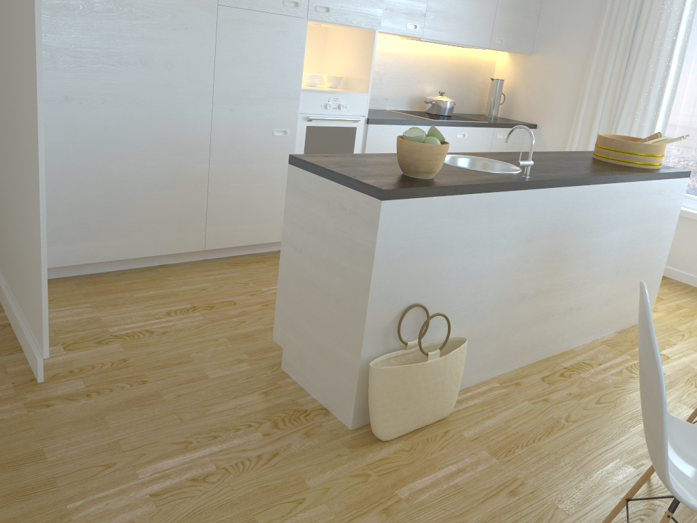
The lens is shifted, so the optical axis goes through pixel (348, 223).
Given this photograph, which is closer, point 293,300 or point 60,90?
point 293,300

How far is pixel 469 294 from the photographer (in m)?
2.53

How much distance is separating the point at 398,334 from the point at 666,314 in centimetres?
246

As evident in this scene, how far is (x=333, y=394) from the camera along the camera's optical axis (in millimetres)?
2380

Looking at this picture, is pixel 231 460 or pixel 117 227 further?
pixel 117 227

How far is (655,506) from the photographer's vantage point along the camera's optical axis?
2088 millimetres

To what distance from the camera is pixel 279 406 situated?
2401 millimetres

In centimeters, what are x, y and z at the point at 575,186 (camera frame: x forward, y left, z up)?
(279, -105, 17)

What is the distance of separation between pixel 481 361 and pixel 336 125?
2.02m

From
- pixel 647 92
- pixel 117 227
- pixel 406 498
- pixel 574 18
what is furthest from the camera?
pixel 574 18

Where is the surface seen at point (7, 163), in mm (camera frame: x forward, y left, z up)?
(2646, 1499, 265)

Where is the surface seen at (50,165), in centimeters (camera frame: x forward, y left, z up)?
(307, 152, 30)

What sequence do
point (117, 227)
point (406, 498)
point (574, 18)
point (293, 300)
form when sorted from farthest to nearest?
point (574, 18), point (117, 227), point (293, 300), point (406, 498)

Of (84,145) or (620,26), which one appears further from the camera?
(620,26)

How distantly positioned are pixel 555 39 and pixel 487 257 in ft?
11.4

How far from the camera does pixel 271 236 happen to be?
403 centimetres

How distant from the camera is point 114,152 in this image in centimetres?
324

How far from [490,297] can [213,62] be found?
2033 mm

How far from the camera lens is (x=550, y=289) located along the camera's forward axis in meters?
2.92

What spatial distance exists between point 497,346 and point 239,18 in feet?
7.49

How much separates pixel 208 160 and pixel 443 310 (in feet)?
6.00

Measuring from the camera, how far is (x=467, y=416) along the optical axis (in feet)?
8.17

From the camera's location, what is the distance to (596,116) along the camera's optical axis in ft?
16.2
